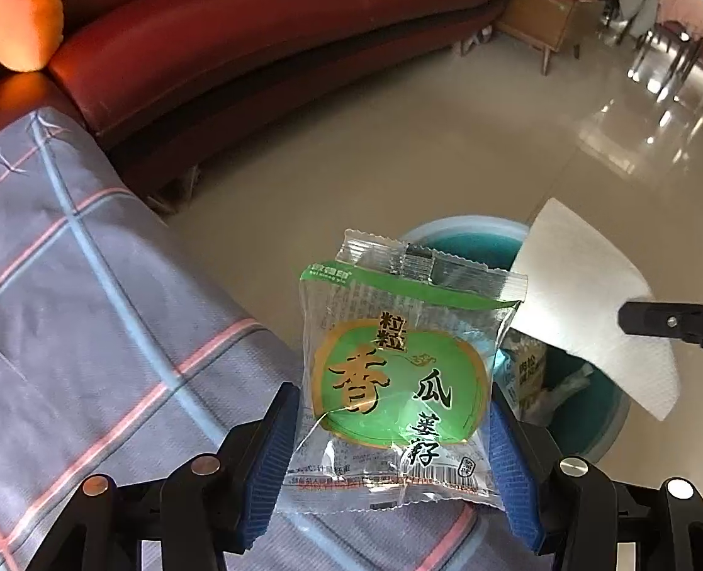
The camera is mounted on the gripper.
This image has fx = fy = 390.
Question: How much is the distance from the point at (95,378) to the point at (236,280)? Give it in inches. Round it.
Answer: 25 inches

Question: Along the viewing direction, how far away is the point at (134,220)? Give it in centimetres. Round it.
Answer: 23 centimetres

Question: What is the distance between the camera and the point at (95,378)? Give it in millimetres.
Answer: 171 millimetres

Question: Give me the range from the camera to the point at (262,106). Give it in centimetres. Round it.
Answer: 83 centimetres

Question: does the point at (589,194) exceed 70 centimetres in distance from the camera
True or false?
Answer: true

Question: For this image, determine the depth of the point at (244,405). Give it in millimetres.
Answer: 172 millimetres

